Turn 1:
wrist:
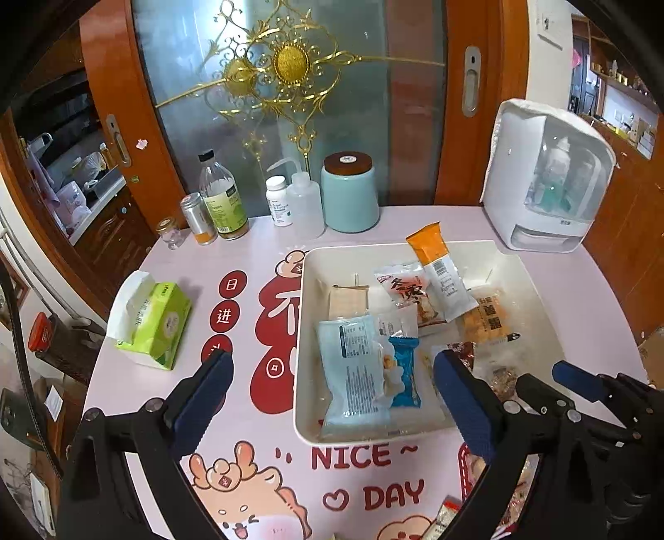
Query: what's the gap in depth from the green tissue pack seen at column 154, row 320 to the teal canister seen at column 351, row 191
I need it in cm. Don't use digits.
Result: eleven centimetres
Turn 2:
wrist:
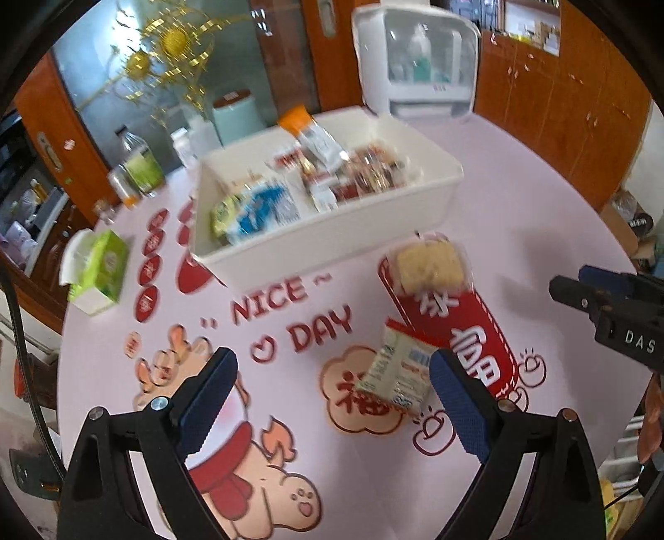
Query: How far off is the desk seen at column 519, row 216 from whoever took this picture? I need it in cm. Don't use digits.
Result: thirty-one centimetres
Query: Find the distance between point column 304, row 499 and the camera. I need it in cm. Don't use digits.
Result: seventeen centimetres
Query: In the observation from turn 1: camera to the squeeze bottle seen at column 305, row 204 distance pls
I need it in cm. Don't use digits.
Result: forty-four centimetres
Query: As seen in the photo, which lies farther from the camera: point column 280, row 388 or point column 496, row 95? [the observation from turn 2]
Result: point column 496, row 95
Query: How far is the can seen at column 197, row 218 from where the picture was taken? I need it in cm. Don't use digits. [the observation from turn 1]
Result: forty-seven centimetres
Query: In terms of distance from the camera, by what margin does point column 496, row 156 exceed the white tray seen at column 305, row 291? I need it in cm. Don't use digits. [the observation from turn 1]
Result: eight centimetres
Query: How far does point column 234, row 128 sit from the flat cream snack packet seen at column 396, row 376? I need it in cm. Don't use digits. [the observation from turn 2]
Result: fifty-three centimetres
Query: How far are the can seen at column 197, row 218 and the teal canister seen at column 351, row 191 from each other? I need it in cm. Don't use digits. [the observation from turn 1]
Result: thirty-two centimetres
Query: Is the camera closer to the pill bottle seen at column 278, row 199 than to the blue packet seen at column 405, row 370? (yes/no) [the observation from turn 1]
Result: no
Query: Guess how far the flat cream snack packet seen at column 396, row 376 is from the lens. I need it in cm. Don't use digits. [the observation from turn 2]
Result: twenty-one centimetres
